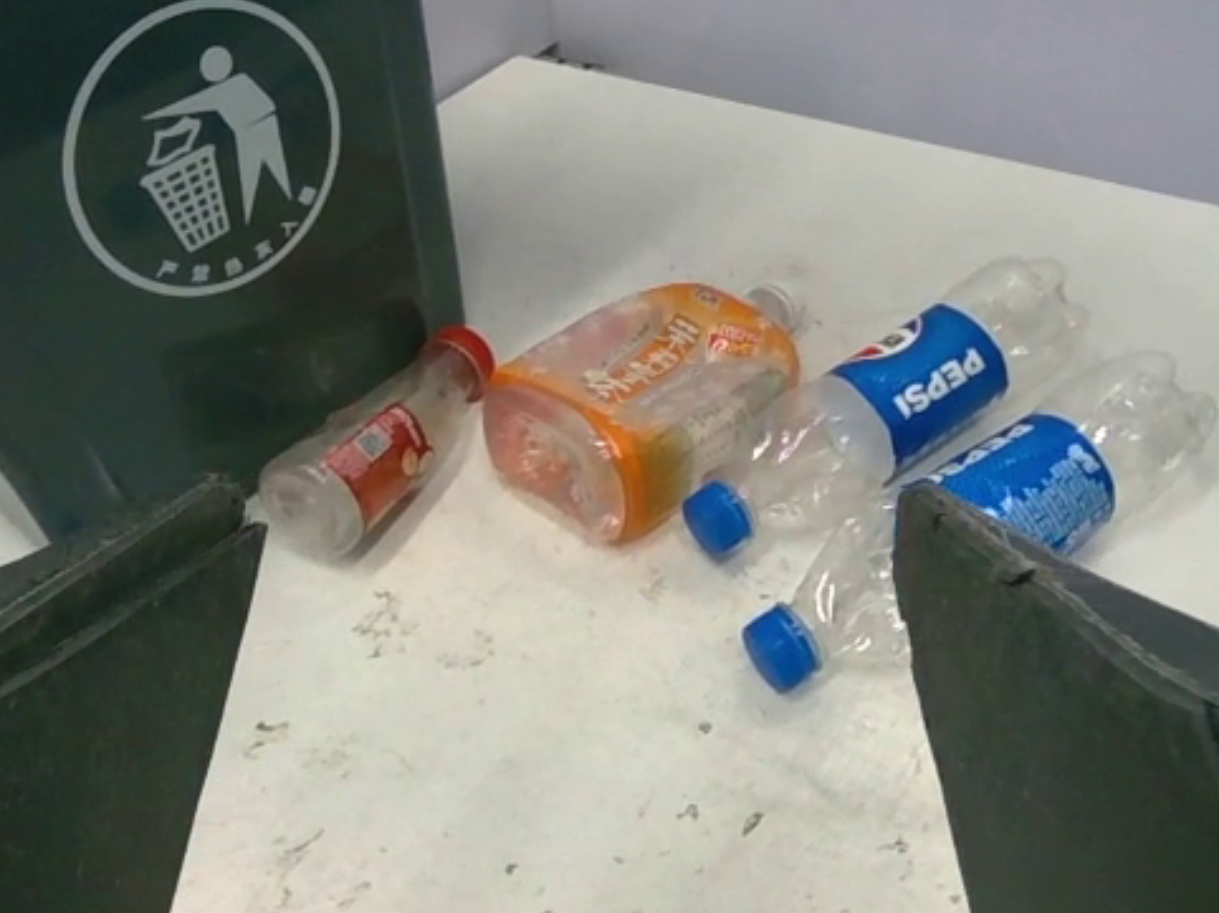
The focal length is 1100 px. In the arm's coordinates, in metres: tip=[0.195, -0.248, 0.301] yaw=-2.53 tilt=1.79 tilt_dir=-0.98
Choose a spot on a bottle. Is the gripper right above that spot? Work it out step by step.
Bottle: at (985, 345)
Spot straight below the gripper: below the image
Gap right in the image ≈ 0.163 m
Gap up in the image ≈ 0.318 m
Image right, in the arm's axes = (cos(yaw), sin(yaw)) = (cos(-2.53), sin(-2.53)) = (-0.819, -0.574)
Image up, in the arm's axes = (-sin(yaw), cos(yaw)) = (0.574, -0.819)
Move = gap right × image right + gap up × image up = 0.163 × (-0.819, -0.574) + 0.318 × (0.574, -0.819) = (0.049, -0.354) m
Goal = tip + move = (0.195, -0.248) + (0.049, -0.354) = (0.244, -0.602) m
Distance to move = √(0.049² + (-0.354)²) = 0.357 m
Lined up (within 0.02 m)? 0.357 ≥ 0.02, so no
